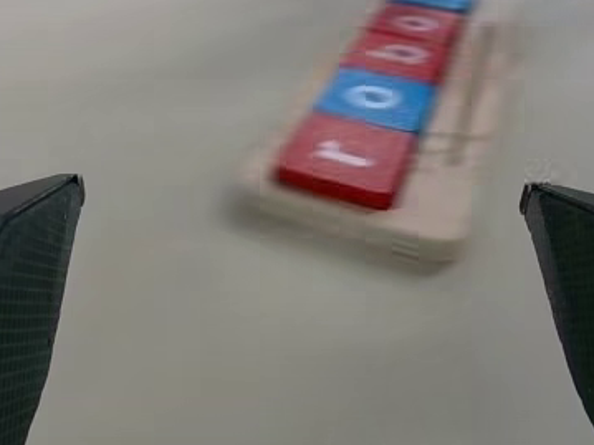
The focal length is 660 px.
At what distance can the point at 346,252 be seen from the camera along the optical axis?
156 millimetres

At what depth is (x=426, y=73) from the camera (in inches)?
7.97

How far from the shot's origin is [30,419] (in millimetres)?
78

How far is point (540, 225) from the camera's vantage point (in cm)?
10.2

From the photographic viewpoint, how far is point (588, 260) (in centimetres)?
8.6

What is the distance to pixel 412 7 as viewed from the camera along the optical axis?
245 millimetres

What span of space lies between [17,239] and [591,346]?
0.071m

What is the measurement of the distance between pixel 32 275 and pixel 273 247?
0.082 meters

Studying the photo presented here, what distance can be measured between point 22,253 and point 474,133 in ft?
0.456

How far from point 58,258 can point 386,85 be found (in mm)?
131

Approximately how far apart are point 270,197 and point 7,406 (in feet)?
0.312

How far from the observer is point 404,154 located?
16.8cm

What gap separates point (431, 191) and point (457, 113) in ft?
0.131

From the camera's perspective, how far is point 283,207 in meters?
0.158

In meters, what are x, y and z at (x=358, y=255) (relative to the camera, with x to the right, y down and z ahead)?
(0.014, 0.008, 0.155)

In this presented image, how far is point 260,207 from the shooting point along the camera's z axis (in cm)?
16.1

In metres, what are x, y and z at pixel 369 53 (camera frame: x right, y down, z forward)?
(0.024, -0.055, 0.212)

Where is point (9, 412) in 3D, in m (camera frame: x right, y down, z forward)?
(-0.031, 0.021, 0.071)
